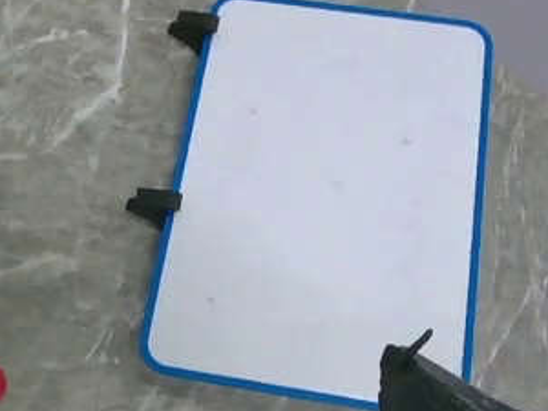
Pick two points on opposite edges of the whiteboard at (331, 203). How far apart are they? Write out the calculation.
True size ≈ 21.1 cm
Edge pixels: (174, 181), (481, 224)
Size in pixels = √((481 - 174)² + (224 - 181)²) = 310 px
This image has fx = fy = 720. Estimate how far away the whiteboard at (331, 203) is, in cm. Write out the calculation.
Distance from the camera = focal length × true size / size in pixels = 720 × 21.1 / 310 = 49.0 cm
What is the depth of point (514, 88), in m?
0.841
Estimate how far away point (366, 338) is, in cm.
46.0
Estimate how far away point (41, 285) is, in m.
0.459
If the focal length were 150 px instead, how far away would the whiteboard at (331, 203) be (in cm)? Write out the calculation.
Distance from the camera = focal length × true size / size in pixels = 150 × 21.1 / 310 = 10.2 cm
